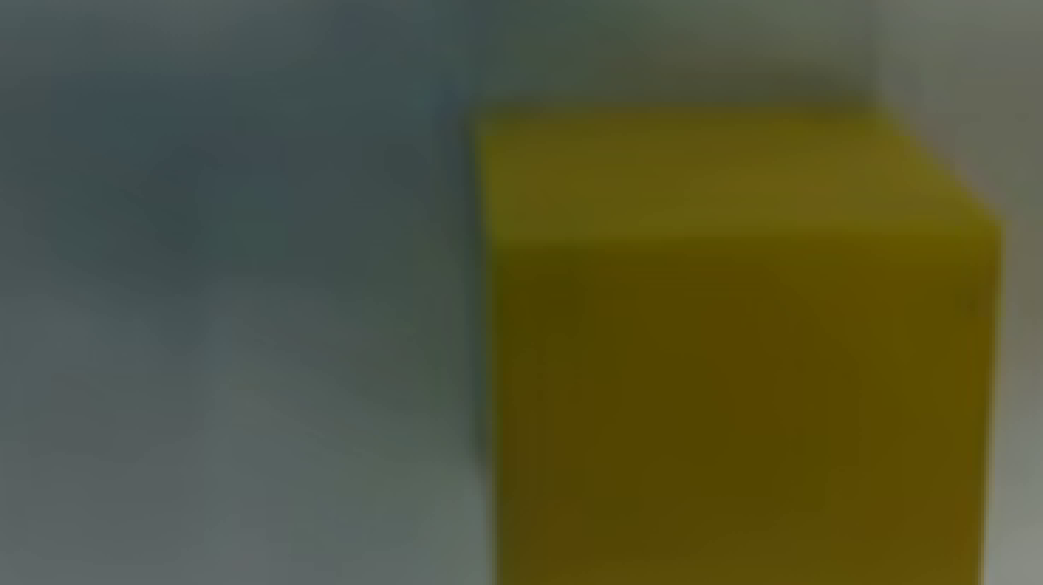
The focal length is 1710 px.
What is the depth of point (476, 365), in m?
0.189
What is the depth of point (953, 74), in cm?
18.2
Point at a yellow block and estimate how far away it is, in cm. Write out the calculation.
Location: (741, 300)
Opposite edges: (492, 404), (989, 381)
Size in the image = √((989 − 492)² + (404 − 381)²) = 498 px
Physical size ≈ 4.2 cm
Distance from the camera = focal length × physical size ÷ size in the image = 1710 × 4.2 ÷ 498 = 14.4 cm
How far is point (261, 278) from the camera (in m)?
0.184
